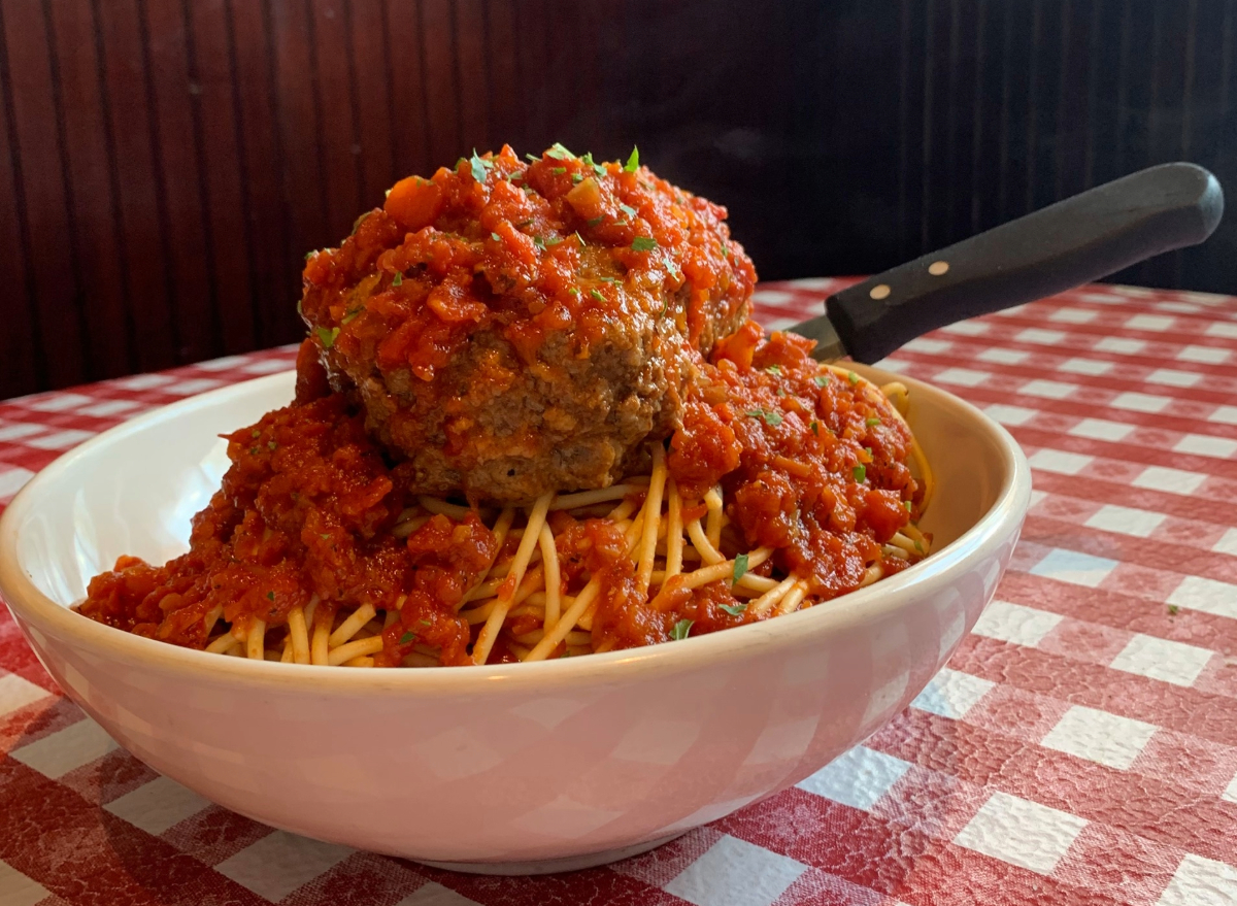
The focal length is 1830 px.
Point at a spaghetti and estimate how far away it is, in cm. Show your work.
Position in the image: (549, 559)
Opposite edges: (79, 608), (927, 478)
Size in the image = √((927 - 79)² + (608 - 478)²) = 858 px
Real size ≈ 18.1 cm
Distance = focal length · real size / size in the image = 1830 · 18.1 / 858 = 38.6 cm
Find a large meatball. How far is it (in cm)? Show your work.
Position in the image: (527, 320)
Opposite edges: (323, 361), (754, 275)
Size in the image = √((754 - 323)² + (361 - 275)²) = 439 px
Real size ≈ 9.0 cm
Distance = focal length · real size / size in the image = 1830 · 9.0 / 439 = 37.5 cm
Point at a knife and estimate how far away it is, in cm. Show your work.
Position in the image: (1022, 260)
Opposite edges: (810, 338), (1218, 186)
Size in the image = √((1218 - 810)² + (338 - 186)²) = 435 px
Real size ≈ 11.4 cm
Distance = focal length · real size / size in the image = 1830 · 11.4 / 435 = 48.0 cm
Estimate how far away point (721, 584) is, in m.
0.38
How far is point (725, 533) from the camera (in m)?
0.40
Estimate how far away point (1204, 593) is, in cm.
46.4
